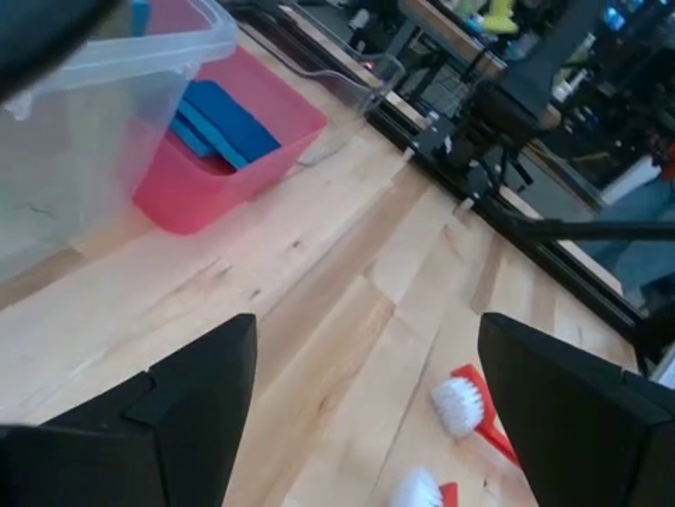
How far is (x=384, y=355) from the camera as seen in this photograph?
1.172ft

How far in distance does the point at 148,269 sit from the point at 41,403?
4.07 inches

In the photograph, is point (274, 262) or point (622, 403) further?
point (274, 262)

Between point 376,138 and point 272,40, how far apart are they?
0.220 m

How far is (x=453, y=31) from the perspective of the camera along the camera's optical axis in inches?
65.60

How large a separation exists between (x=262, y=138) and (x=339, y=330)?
7.66 inches

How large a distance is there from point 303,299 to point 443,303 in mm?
166

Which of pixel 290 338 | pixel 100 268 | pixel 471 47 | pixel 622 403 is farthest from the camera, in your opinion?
pixel 471 47

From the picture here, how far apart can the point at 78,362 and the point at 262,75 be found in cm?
30.7

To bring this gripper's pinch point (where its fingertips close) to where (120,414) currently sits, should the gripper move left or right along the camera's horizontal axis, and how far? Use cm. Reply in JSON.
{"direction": "left", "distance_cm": 3.7}

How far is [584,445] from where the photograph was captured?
0.070 m

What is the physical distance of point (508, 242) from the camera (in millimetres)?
637

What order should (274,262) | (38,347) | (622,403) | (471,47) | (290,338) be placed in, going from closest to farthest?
(622,403) → (38,347) → (290,338) → (274,262) → (471,47)

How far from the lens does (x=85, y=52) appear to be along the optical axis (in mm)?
153

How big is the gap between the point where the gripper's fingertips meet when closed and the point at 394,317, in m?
0.290

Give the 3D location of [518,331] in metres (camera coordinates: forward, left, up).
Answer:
(0.093, -0.037, -0.016)

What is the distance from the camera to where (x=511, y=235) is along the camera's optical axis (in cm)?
64.1

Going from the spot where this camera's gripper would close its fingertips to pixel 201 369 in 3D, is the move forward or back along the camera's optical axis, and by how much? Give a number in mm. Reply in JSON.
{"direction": "back", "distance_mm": 35}

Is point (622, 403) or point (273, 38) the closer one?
point (622, 403)

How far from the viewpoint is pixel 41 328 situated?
0.232m

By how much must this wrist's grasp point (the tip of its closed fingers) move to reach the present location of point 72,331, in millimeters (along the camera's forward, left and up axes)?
(130, 150, -22)

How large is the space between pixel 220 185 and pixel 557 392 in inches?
10.02

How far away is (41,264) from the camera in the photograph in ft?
0.841

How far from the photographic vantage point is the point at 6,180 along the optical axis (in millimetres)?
180

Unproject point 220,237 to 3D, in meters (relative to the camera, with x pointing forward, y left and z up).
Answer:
(0.347, 0.090, 0.012)

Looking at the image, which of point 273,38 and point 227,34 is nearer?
point 227,34

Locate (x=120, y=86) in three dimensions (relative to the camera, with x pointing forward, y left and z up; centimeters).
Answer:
(19.3, 9.3, 7.1)
